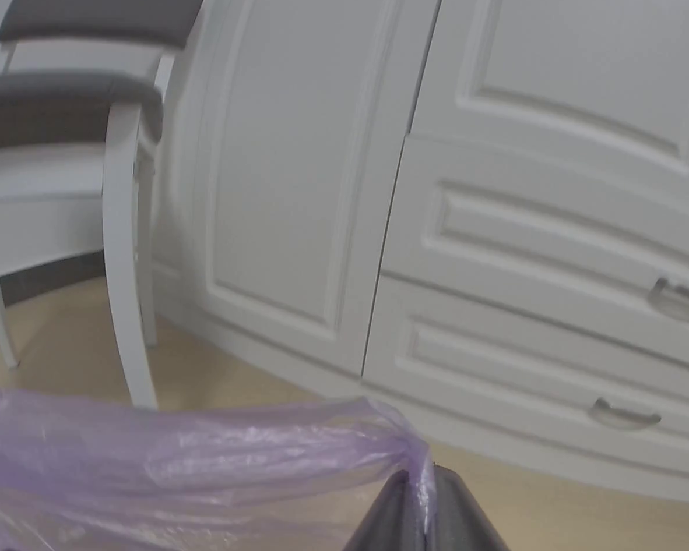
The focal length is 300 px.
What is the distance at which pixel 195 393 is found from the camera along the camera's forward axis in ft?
1.649

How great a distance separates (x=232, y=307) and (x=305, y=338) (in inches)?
6.58

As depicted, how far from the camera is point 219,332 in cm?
63.3

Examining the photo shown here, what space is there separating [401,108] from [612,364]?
43.0cm

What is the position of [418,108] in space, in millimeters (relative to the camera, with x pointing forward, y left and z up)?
(347, -83, 210)

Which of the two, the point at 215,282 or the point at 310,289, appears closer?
the point at 310,289

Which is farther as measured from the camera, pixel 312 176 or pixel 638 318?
pixel 312 176

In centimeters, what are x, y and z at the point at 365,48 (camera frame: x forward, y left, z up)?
(36.5, -1.4, 30.9)

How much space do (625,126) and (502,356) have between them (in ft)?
1.080

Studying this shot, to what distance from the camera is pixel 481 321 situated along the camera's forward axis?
357 millimetres

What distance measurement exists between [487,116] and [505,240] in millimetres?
149

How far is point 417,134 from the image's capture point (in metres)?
0.354

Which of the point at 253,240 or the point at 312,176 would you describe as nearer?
the point at 312,176

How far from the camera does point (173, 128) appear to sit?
1.902 ft

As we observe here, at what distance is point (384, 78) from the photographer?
0.361 m

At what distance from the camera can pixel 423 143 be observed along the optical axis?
0.350 meters

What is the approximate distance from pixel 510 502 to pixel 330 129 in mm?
591

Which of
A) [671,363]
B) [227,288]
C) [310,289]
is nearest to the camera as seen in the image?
[671,363]

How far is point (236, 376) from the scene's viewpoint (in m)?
0.567

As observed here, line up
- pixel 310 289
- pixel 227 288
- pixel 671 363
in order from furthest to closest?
pixel 227 288, pixel 310 289, pixel 671 363

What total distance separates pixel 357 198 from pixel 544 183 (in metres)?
0.237

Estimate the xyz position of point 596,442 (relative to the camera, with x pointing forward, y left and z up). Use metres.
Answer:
(0.296, -0.358, -0.241)

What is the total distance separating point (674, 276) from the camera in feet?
0.718
